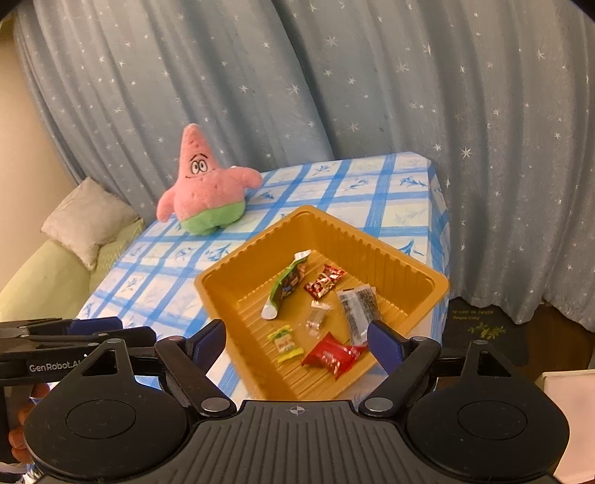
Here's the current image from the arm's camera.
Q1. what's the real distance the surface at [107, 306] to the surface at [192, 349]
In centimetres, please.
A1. 62.9 cm

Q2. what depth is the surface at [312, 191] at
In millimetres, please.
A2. 620 mm

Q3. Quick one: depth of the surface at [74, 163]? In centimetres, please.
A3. 118.7 cm

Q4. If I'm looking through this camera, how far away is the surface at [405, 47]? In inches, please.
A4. 18.6 in

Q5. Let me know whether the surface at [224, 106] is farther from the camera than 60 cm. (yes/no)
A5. yes

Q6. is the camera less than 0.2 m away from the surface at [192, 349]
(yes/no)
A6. yes

